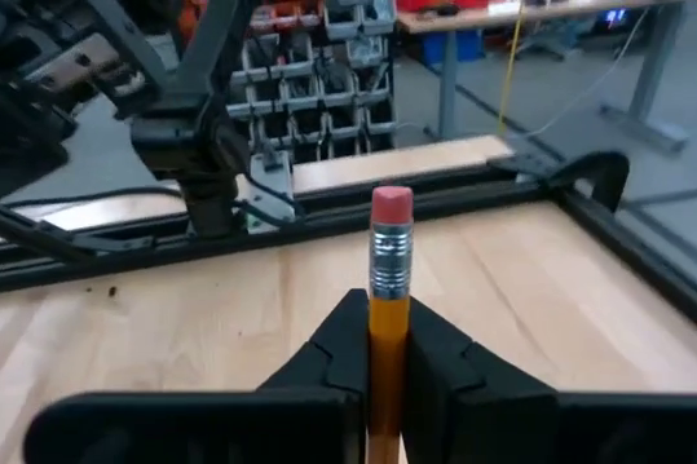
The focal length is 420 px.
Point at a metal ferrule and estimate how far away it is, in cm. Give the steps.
Position in the image: (389, 270)
Opposite edges: (391, 225), (391, 299)
Size in the image = 299 − 225 = 74 px
Real size ≈ 1.4 cm
Distance = focal length × real size / size in the image = 420 × 1.4 / 74 = 7.9 cm
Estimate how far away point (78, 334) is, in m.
0.364
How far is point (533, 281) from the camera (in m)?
0.358
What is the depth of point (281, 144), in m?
2.012
